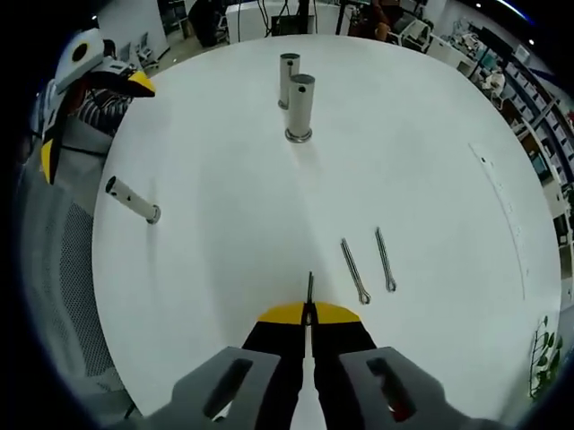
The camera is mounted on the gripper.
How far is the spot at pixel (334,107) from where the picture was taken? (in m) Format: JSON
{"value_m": 0.195}
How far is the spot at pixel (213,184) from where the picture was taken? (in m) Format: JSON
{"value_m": 0.154}
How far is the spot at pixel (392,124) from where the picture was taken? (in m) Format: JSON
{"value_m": 0.192}
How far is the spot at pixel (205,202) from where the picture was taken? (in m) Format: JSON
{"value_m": 0.149}
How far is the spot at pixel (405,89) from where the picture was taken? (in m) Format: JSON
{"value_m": 0.234}
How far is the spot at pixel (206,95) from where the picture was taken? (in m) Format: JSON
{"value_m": 0.204}
